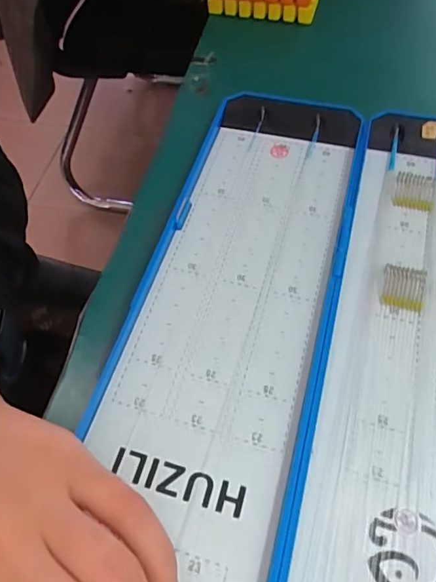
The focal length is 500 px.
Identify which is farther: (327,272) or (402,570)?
(327,272)

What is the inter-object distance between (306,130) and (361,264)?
95mm

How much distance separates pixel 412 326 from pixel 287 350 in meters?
0.058

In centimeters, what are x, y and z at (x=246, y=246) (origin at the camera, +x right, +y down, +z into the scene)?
(1.4, -2.3, 25.0)

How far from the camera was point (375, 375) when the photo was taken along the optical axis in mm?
215

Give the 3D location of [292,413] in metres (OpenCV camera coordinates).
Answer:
(0.031, 0.049, 0.208)

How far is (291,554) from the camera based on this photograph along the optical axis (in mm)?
185

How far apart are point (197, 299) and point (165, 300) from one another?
0.015 metres

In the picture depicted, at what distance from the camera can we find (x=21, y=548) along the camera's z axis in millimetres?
152

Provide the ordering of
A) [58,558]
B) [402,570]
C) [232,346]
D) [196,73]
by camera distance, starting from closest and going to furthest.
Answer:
[58,558]
[402,570]
[232,346]
[196,73]

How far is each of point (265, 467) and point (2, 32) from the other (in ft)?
2.971

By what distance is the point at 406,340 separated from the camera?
0.223m

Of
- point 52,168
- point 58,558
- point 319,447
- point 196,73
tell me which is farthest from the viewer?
point 52,168

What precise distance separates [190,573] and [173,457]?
0.128 feet

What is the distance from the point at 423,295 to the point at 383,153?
0.300 feet

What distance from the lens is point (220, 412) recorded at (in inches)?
8.28

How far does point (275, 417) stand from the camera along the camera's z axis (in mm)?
207

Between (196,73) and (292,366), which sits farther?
(196,73)

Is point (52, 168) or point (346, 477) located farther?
point (52, 168)

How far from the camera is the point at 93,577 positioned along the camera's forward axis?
149mm

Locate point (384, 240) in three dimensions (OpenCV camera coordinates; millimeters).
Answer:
(84, -26, 248)

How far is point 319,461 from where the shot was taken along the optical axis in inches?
7.86

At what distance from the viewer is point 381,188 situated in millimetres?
262
